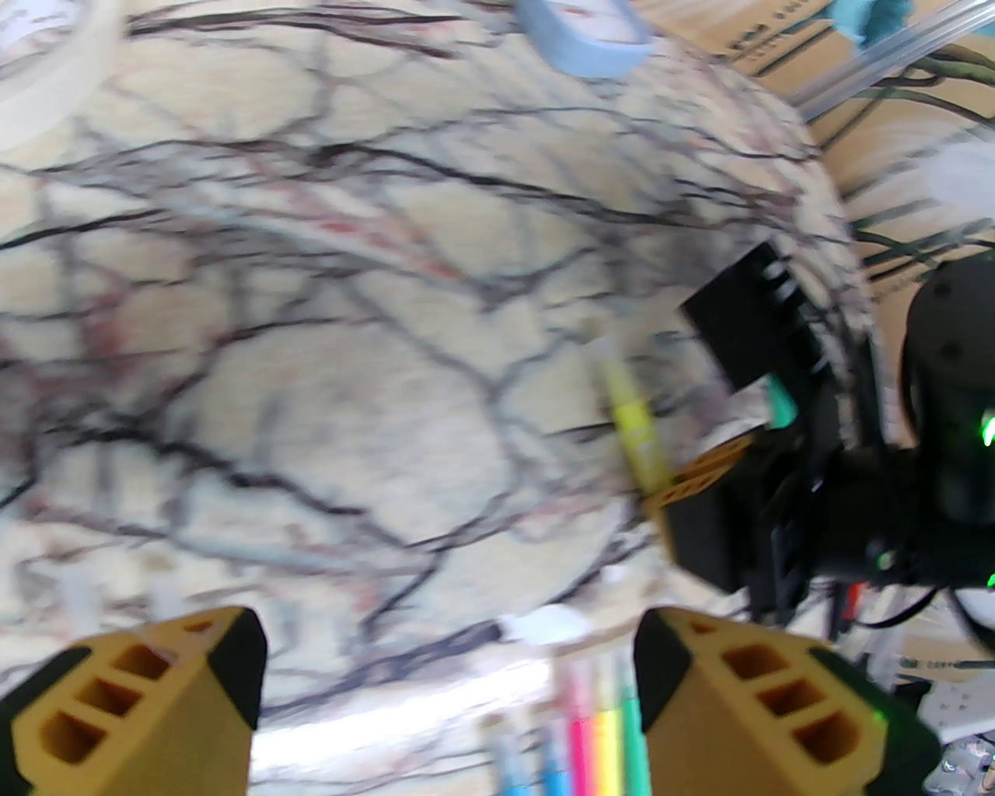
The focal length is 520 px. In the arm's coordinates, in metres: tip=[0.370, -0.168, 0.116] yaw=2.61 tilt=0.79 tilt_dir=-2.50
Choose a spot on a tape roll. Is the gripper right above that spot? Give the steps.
Tape roll: pixel (95, 45)
Where the gripper would land: (324, 562)
Error right in the image ~ -0.137 m
Error up in the image ~ 0.206 m
Image right, in the arm's axes = (cos(yaw), sin(yaw)) = (cos(2.61), sin(2.61)) = (-0.862, 0.507)
Image up, in the arm's axes = (-sin(yaw), cos(yaw)) = (-0.507, -0.862)
Move = error right * image right + error up * image up = -0.137 * (-0.862, 0.507) + 0.206 * (-0.507, -0.862) = (0.014, -0.247) m
New position = tip + move = (0.370, -0.168) + (0.014, -0.247) = (0.384, -0.415) m
Distance to move = sqrt(0.014**2 + (-0.247)**2) = 0.247 m
Lined up (within 0.02 m)? 0.247 >= 0.02, so no
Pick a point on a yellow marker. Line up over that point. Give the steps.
Yellow marker: pixel (630, 410)
Where the gripper would land: (324, 562)
Error right in the image ~ 0.154 m
Error up in the image ~ 0.069 m
Image right, in the arm's axes = (cos(yaw), sin(yaw)) = (cos(2.61), sin(2.61)) = (-0.862, 0.507)
Image up, in the arm's axes = (-sin(yaw), cos(yaw)) = (-0.507, -0.862)
Move = error right * image right + error up * image up = 0.154 * (-0.862, 0.507) + 0.069 * (-0.507, -0.862) = (-0.168, 0.019) m
New position = tip + move = (0.370, -0.168) + (-0.168, 0.019) = (0.202, -0.149) m
Distance to move = sqrt((-0.168)**2 + 0.019**2) = 0.169 m
Lined up before moving (within 0.02 m)? 0.169 >= 0.02, so no
